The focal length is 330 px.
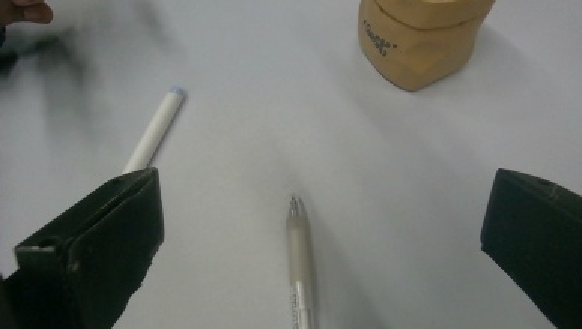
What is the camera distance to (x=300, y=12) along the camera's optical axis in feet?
0.966

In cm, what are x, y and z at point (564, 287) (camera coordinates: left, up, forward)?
(-5.5, -2.5, 6.6)

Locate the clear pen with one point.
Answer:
(301, 277)

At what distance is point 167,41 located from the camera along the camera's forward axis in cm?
30.2

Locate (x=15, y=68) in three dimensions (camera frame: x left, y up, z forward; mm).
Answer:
(270, 95, 316)

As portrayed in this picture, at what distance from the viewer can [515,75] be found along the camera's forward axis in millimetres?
233

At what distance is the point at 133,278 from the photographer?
0.072 metres

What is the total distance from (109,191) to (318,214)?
0.148 meters

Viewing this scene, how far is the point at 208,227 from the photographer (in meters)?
0.213

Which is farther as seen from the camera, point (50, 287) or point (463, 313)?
point (463, 313)

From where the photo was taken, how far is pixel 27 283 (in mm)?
55

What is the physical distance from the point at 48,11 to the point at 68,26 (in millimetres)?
47

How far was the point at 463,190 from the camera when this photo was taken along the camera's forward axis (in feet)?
0.660

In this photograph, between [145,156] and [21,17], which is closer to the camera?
[145,156]

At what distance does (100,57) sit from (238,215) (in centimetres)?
21.9

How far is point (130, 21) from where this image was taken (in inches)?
12.75

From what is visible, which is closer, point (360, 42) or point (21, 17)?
point (360, 42)

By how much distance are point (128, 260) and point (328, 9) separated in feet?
0.923
